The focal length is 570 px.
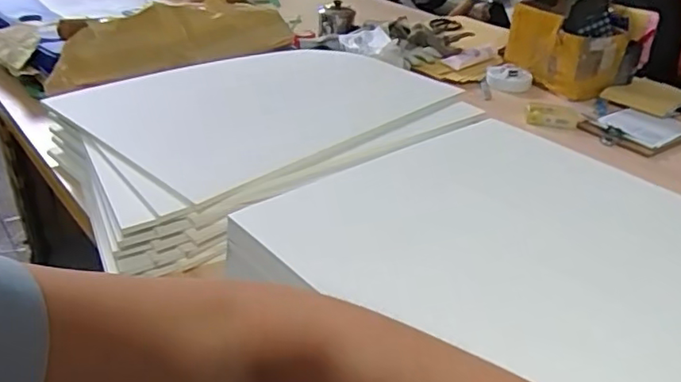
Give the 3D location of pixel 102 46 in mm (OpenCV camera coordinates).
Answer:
(-418, -254, 1010)

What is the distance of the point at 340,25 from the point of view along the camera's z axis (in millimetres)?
1370

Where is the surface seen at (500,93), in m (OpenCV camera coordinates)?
(0.340, -0.207, 1.223)

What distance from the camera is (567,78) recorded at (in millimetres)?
1184

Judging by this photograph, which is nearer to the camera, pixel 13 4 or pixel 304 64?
pixel 304 64

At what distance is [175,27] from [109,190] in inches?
21.35

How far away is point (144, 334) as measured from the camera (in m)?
0.289

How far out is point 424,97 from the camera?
3.336 feet

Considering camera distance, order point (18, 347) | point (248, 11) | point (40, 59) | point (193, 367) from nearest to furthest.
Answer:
1. point (18, 347)
2. point (193, 367)
3. point (40, 59)
4. point (248, 11)

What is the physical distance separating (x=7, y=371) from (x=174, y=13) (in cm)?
99.6

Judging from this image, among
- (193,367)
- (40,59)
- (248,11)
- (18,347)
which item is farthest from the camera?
(248,11)

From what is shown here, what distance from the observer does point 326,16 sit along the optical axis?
1.373 meters

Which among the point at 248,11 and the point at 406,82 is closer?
the point at 406,82

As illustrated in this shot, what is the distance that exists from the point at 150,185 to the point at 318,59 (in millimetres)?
547

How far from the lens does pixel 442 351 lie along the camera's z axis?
30.8cm

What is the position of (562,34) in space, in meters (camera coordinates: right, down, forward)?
(0.455, -0.322, 1.180)

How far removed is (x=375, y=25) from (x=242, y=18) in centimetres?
30.0

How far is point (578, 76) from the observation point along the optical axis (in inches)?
46.26

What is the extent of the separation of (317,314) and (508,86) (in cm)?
103.5

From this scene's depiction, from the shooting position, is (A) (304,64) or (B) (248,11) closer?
(A) (304,64)

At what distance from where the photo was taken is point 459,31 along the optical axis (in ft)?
4.771

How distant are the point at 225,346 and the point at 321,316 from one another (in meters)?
0.054

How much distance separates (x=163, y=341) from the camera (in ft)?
0.966
